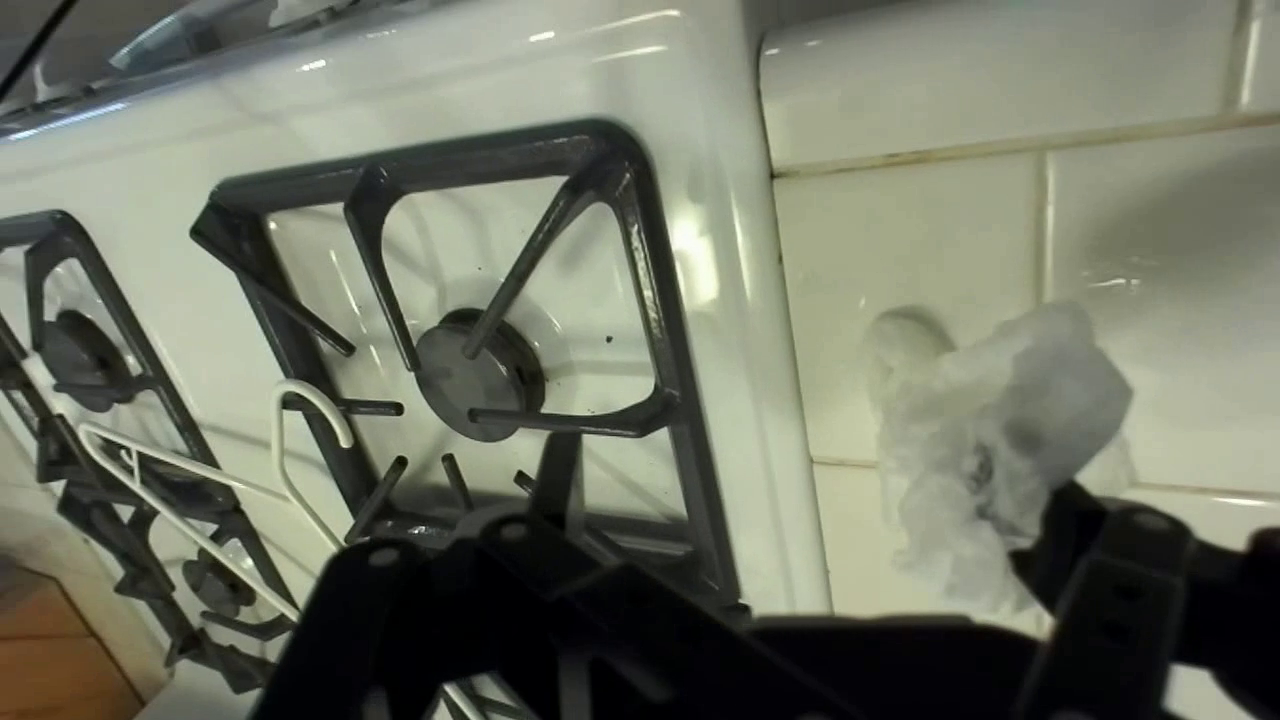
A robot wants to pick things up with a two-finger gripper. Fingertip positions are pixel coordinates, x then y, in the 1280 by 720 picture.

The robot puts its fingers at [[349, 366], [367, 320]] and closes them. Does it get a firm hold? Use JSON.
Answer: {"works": false, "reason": "off_balance"}

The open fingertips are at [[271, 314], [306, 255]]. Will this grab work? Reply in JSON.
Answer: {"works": true}

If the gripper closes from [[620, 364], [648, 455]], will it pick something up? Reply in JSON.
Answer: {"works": true}

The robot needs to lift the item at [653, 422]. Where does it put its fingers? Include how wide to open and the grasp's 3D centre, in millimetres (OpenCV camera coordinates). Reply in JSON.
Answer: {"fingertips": [[633, 375], [660, 445]], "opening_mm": 36, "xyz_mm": [1, 20, 316]}

